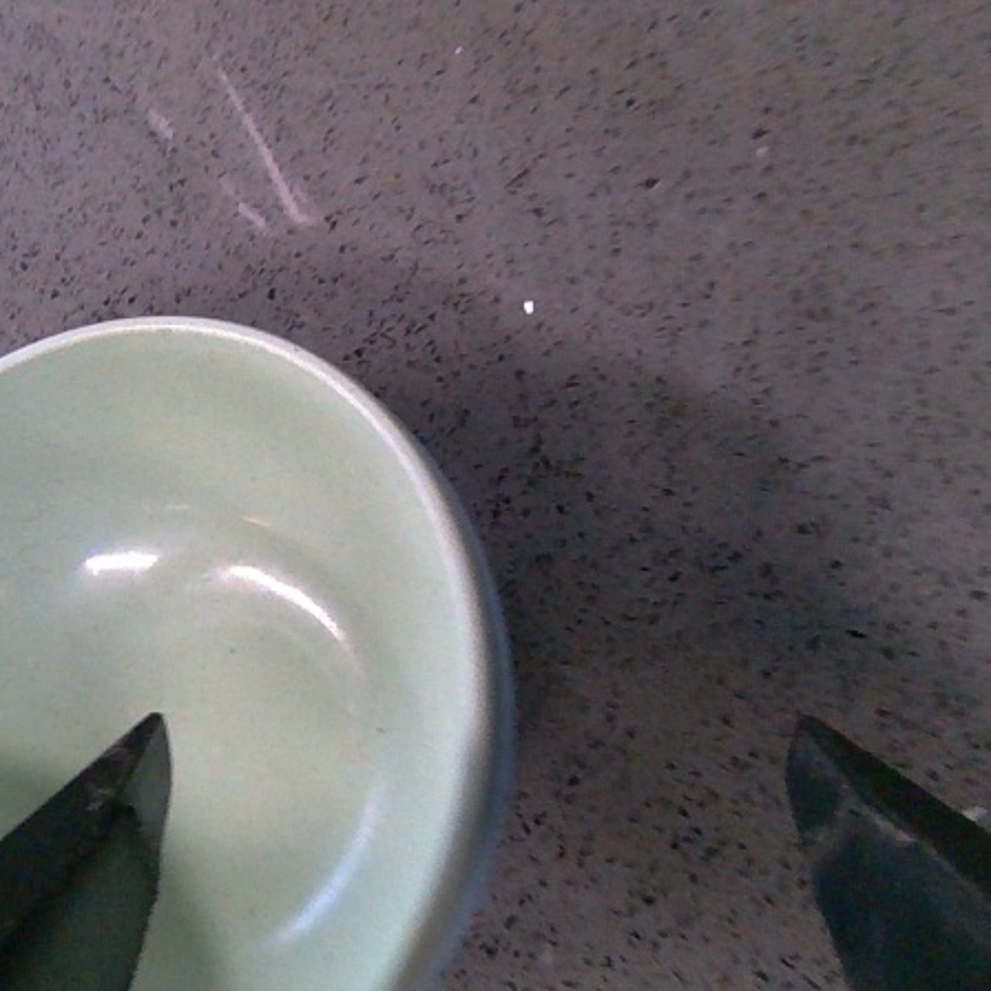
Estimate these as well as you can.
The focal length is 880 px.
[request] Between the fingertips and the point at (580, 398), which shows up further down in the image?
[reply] the fingertips
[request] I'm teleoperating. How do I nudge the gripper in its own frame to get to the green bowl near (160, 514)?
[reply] 5.8 centimetres left, 2.0 centimetres down and 9.1 centimetres forward
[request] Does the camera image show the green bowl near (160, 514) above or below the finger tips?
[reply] above
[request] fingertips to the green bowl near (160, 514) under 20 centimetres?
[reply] yes
